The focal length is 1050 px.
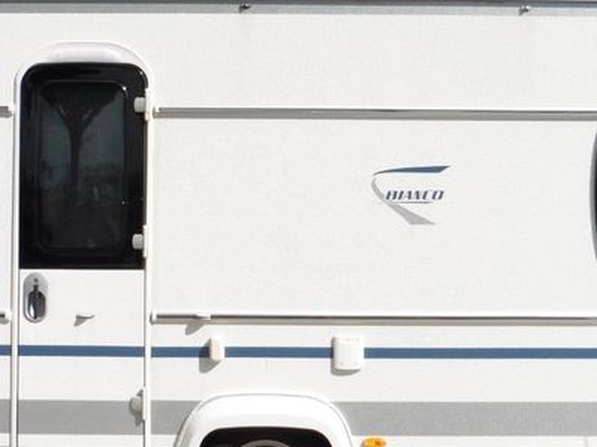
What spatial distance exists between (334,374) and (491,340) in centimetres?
79

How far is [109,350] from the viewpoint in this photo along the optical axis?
5227 millimetres

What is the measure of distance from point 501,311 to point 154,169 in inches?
72.9

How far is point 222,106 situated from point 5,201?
1.18 metres

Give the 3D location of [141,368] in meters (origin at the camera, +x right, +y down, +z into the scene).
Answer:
(-0.77, 0.71, 5.23)

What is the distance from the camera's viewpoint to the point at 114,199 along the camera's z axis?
206 inches

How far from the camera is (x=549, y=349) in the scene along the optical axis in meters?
5.19

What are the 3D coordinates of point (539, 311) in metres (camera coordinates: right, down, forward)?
(1.18, 0.43, 5.18)

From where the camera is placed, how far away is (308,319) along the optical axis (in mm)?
5202

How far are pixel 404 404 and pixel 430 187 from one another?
1072mm

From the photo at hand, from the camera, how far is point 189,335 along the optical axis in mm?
5226

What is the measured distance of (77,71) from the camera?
530 cm

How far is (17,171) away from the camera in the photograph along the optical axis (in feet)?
17.3

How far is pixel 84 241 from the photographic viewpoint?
17.2ft

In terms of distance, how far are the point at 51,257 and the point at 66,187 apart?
0.36 metres

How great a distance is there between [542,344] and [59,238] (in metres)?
2.44

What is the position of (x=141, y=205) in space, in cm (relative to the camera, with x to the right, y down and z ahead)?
(-78, -9, 523)

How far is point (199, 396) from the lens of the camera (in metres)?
5.23
